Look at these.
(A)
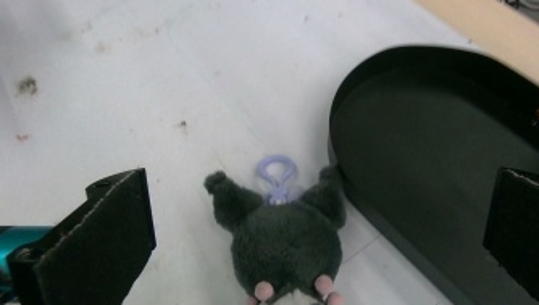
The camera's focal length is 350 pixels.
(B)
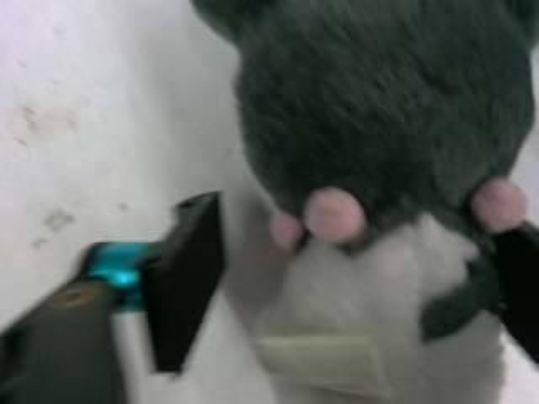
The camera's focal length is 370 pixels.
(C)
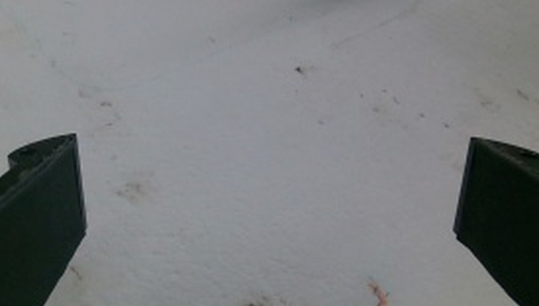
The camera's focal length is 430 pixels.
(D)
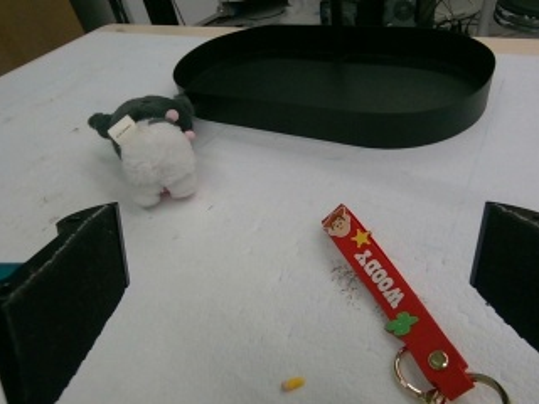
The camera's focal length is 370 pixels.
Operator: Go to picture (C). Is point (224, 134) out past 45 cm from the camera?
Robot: No
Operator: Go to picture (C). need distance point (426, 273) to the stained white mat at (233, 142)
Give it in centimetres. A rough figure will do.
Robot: 10 cm
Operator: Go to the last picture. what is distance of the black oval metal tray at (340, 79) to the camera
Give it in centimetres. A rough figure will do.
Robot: 36 cm
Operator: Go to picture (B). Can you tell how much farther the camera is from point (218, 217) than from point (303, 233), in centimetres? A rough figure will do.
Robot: 2 cm
